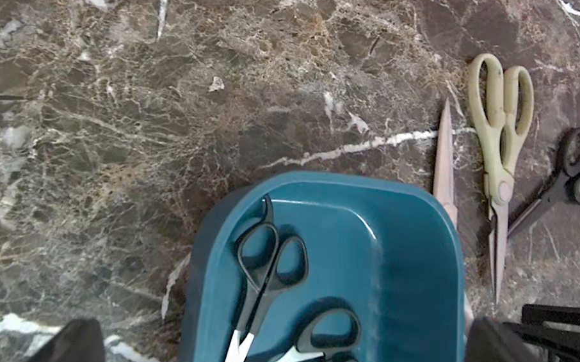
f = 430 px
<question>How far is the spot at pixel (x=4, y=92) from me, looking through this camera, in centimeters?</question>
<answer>21.0</answer>
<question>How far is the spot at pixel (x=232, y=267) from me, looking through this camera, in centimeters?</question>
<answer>26.8</answer>
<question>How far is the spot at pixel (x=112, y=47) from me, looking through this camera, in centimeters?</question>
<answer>23.3</answer>
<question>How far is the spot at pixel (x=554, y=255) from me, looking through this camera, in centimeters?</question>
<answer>43.3</answer>
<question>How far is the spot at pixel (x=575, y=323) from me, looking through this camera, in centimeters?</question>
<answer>32.1</answer>
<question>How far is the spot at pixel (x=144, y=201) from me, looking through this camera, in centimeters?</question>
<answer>24.7</answer>
